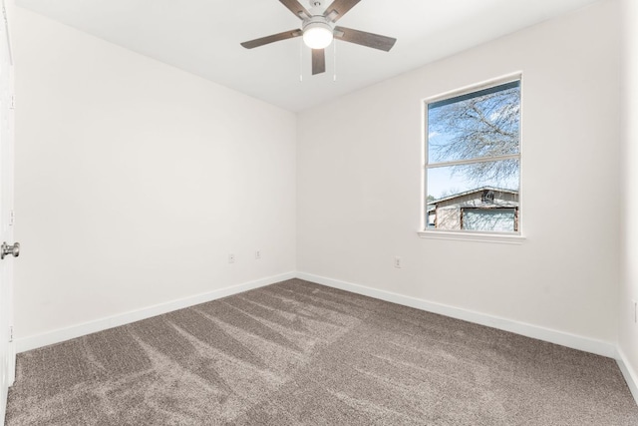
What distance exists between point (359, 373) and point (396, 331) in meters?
0.76

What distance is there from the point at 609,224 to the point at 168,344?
348cm

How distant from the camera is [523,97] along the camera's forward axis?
2.40 metres

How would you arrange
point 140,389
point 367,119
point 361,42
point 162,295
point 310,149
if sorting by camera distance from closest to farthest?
point 140,389 < point 361,42 < point 162,295 < point 367,119 < point 310,149

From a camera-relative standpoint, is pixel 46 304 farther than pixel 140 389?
Yes

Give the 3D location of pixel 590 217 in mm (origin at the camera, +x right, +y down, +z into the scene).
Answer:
(2064, 38, 2121)

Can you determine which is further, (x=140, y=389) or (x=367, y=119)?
(x=367, y=119)

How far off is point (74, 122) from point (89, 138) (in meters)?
0.15

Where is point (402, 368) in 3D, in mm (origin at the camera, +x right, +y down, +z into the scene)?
(572, 1068, 1918)

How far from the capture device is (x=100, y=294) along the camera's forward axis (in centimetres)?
251

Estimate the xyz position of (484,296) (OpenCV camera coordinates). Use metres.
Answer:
(1.56, 0.79, 2.62)

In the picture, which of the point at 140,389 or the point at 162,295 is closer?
the point at 140,389

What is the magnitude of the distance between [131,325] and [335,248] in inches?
95.1

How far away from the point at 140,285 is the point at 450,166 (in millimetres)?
3381

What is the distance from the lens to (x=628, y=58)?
1841 millimetres

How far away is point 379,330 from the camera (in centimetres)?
252

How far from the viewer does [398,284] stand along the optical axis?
10.6 feet

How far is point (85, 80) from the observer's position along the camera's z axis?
2418 millimetres

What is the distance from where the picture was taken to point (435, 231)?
2.96m

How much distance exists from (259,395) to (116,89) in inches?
112

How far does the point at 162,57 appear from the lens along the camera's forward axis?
9.21 ft

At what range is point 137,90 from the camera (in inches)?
107

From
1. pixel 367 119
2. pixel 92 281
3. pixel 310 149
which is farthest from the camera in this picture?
pixel 310 149
